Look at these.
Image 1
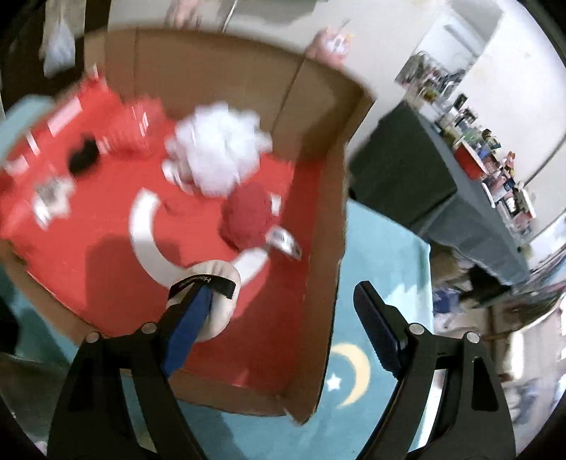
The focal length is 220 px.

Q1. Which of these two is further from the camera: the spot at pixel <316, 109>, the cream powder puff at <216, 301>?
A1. spot at pixel <316, 109>

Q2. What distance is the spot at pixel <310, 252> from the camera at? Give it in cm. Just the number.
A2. 18.3

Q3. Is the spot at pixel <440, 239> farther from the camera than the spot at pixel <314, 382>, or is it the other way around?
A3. spot at pixel <440, 239>

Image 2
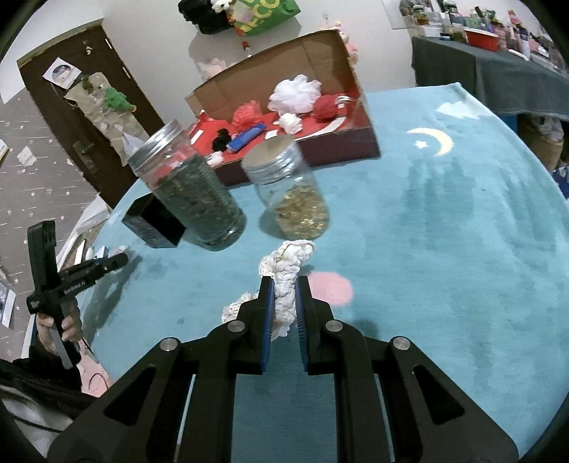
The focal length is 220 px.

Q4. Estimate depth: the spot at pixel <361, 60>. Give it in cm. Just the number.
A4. 88.8

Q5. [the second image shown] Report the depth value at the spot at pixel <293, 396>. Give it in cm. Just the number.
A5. 10.4

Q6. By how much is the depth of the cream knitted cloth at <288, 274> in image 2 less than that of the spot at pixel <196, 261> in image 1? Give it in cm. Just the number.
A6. 4.3

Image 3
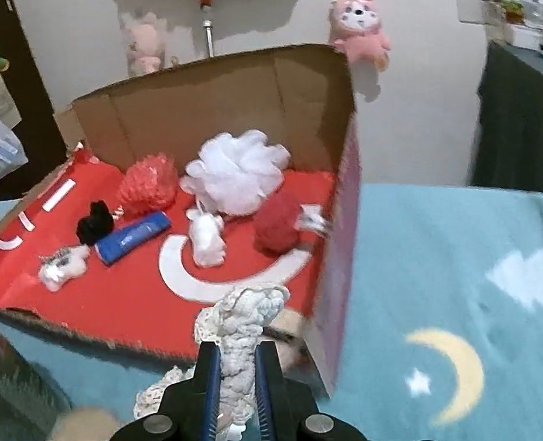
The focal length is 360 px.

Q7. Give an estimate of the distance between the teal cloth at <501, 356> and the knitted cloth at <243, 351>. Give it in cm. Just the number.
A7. 16.9

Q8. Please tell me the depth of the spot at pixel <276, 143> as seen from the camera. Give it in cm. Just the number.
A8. 38.4

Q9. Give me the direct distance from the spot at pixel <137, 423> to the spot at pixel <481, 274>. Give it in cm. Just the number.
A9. 25.5

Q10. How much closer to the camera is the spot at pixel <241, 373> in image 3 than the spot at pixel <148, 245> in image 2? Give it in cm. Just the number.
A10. 17.6

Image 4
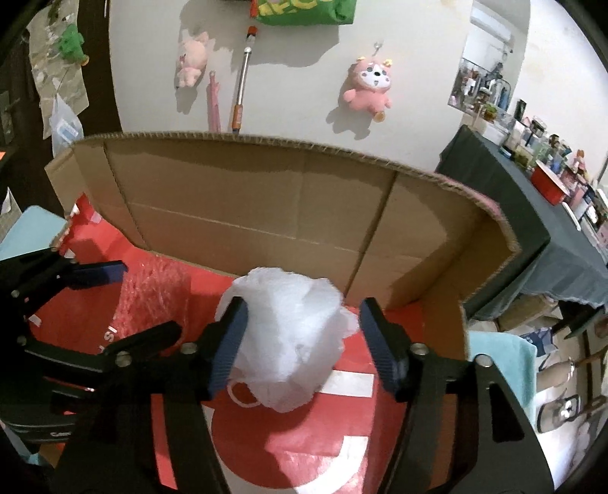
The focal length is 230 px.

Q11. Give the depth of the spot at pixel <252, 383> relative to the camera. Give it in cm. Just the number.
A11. 12.0

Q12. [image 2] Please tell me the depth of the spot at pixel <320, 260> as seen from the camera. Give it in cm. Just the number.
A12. 16.2

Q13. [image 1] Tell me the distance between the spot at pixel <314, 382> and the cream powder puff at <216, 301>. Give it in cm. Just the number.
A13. 7.0

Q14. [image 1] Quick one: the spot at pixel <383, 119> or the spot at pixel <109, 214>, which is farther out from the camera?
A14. spot at pixel <383, 119>

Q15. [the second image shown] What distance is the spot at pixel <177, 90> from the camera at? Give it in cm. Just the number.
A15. 123.6

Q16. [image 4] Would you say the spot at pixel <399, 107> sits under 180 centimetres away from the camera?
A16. Yep.

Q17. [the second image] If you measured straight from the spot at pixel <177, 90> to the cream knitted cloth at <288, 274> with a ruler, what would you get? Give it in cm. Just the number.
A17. 168.8

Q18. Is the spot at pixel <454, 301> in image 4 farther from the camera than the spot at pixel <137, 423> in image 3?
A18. Yep.

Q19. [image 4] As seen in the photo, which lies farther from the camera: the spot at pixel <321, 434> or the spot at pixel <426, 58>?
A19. spot at pixel <426, 58>

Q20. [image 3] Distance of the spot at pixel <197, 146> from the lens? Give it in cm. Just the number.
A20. 41.4

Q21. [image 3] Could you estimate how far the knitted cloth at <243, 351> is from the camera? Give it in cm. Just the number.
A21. 12.4

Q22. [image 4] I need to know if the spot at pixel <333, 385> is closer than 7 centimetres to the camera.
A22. Nope.

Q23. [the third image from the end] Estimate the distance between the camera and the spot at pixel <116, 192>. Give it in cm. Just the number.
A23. 110.4

